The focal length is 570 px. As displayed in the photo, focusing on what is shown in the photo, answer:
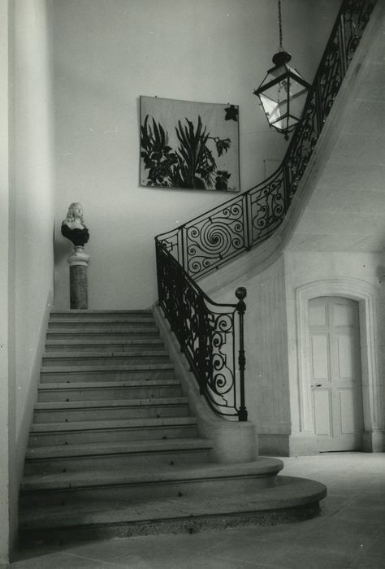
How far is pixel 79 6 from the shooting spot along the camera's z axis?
990 centimetres

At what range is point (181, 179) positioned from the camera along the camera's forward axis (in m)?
10.0

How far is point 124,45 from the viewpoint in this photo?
32.9 ft

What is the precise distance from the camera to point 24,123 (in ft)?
15.0

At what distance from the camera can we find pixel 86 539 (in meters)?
3.55

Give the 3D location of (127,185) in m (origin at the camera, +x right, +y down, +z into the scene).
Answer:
(-1.13, -1.70, 9.80)

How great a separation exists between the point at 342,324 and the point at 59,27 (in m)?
6.90

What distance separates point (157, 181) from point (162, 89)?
169 centimetres

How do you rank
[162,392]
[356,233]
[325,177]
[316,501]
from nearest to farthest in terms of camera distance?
[316,501], [162,392], [325,177], [356,233]

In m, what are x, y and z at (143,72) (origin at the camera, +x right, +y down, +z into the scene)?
(-0.87, -3.73, 10.05)

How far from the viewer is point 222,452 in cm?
463

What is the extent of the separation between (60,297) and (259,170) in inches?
166

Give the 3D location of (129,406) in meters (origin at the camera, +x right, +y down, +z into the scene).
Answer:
(-0.58, 1.12, 5.23)

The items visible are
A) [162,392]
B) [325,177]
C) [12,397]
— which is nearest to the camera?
[12,397]

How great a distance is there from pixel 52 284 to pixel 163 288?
1973mm

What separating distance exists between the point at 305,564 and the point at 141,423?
84.6 inches

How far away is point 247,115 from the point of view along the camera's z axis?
10398 millimetres

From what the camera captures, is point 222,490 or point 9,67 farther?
point 222,490

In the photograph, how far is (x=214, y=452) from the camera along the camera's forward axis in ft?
15.3

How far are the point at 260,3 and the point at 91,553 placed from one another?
33.2 ft

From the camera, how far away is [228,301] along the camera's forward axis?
331 inches

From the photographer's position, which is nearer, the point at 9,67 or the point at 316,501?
the point at 9,67

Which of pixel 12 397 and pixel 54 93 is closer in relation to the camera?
pixel 12 397
